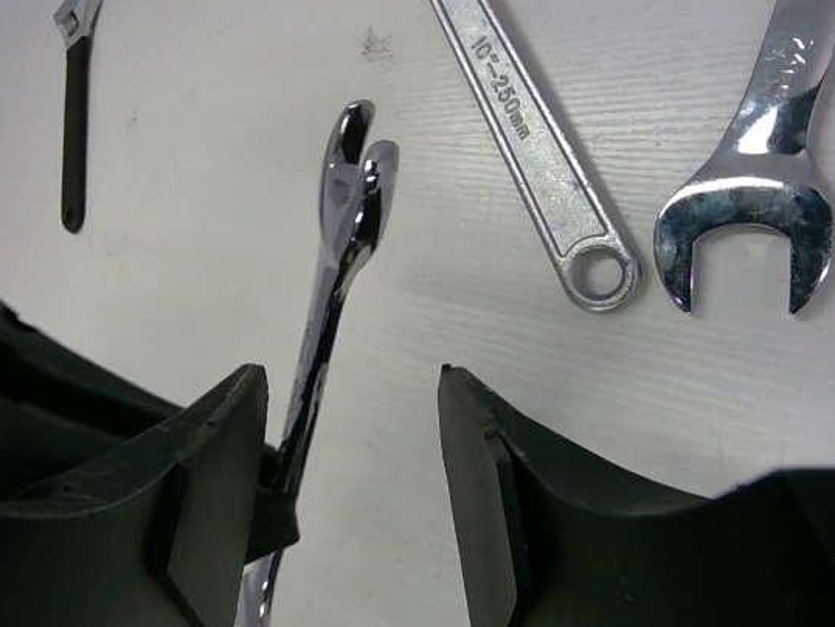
If the gripper were lined up over the small black-handled adjustable wrench at <78, 96> but meant to reach the long silver adjustable wrench at <519, 96>, which way should it shift in the image, left or right?
=> Right.
If someone at the camera is told to take the rightmost of the two, which do they pick, the small black-handled adjustable wrench at <78, 96> or the long silver adjustable wrench at <519, 96>?
=> The long silver adjustable wrench.
